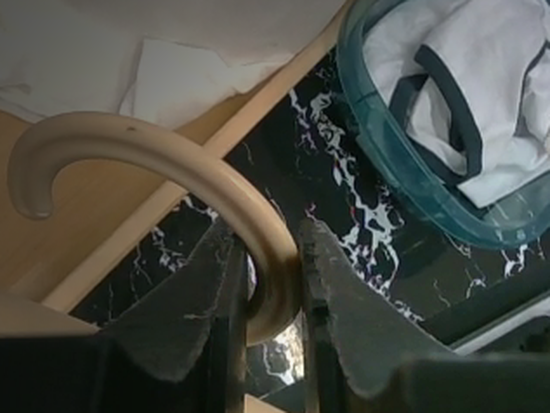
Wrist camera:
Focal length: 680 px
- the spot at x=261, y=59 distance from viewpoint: 53 centimeters
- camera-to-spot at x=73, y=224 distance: 48 centimeters
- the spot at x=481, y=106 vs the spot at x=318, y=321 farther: The spot at x=481, y=106
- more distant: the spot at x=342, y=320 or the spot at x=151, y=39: The spot at x=151, y=39
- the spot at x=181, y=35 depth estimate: 51 centimeters
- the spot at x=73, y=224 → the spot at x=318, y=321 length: 41 centimeters
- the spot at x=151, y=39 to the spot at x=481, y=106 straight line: 28 centimeters
